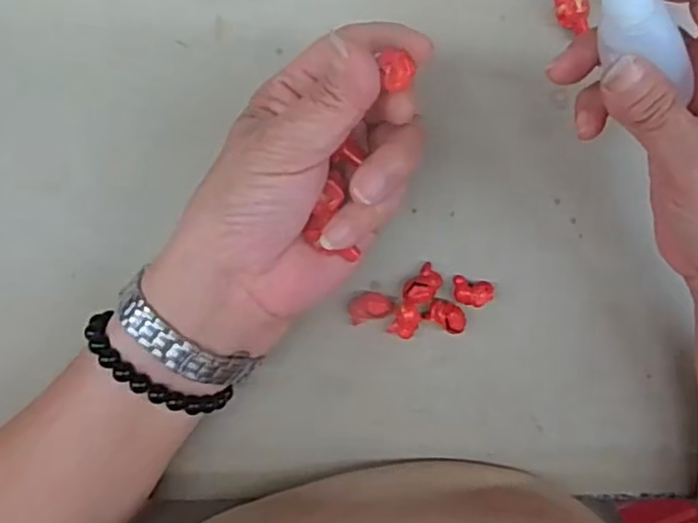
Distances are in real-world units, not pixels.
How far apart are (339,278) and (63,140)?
150 millimetres

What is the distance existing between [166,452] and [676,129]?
0.252 metres

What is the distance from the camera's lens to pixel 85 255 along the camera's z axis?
327 millimetres

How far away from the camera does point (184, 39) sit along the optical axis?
0.324 m

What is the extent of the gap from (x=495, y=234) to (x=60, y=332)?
215 millimetres

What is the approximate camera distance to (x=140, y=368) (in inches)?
11.27

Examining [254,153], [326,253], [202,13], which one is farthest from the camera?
[202,13]

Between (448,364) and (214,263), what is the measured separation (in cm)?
14.3

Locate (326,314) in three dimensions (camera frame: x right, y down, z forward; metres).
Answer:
(-0.010, 0.027, 0.339)

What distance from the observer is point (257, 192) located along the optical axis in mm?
253

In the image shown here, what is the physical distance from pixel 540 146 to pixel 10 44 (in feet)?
0.837

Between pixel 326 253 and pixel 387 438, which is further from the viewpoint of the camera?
pixel 387 438

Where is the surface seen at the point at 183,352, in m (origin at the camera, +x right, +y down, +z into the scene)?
(-0.066, 0.037, 0.281)

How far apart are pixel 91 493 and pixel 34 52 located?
19.9cm

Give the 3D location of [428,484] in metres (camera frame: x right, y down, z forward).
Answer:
(0.041, 0.113, 0.335)

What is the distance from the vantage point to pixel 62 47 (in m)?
0.325

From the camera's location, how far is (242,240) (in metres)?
0.259

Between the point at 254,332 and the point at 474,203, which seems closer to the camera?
the point at 254,332

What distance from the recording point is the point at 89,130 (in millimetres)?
328

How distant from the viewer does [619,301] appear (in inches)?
13.09

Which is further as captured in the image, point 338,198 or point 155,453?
point 155,453

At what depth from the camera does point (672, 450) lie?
0.346 meters

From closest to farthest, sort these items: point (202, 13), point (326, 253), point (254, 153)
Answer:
point (254, 153), point (326, 253), point (202, 13)
